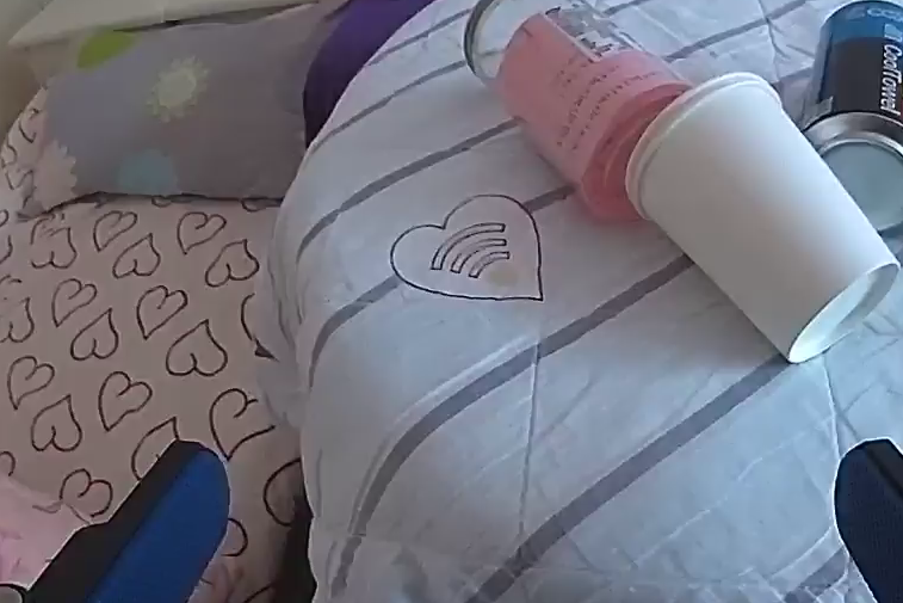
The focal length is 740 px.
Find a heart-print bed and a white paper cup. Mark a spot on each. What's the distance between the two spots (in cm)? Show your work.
Heart-print bed: at (90, 322), depth ≈ 90.4 cm
White paper cup: at (765, 209), depth ≈ 24.3 cm
Difference in the image plane ≈ 71.2 cm
Depth difference = 90.4 − 24.3 = 66.1 cm
Straight-line distance = √(difference in the image plane² + depth difference²) = √(71.2² + 66.1²) = 97.2 cm
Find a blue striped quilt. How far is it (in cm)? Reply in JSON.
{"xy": [663, 406], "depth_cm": 24.7}
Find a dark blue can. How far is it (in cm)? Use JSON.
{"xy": [878, 108], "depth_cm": 26.3}
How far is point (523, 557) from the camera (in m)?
0.227
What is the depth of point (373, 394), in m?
0.274
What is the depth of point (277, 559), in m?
0.677
